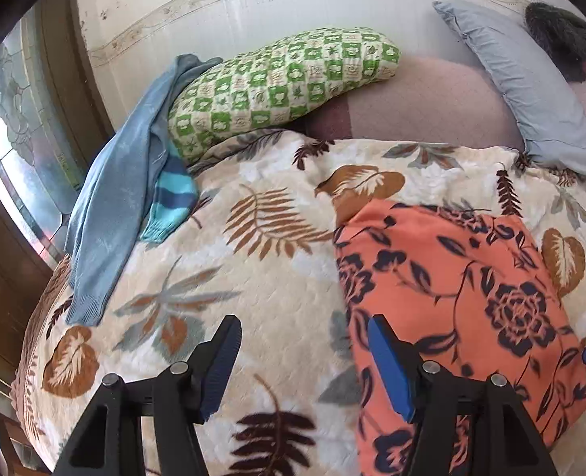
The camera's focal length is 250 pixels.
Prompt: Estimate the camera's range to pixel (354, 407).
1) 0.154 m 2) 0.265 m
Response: 1

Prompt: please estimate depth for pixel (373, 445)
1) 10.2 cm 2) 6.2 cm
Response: 1

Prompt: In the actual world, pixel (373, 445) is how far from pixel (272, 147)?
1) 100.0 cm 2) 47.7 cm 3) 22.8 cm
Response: 2

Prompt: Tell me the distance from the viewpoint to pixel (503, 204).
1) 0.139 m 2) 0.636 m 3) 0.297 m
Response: 3

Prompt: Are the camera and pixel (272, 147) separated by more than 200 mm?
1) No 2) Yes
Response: 2

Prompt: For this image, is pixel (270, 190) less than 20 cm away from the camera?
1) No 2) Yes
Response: 1

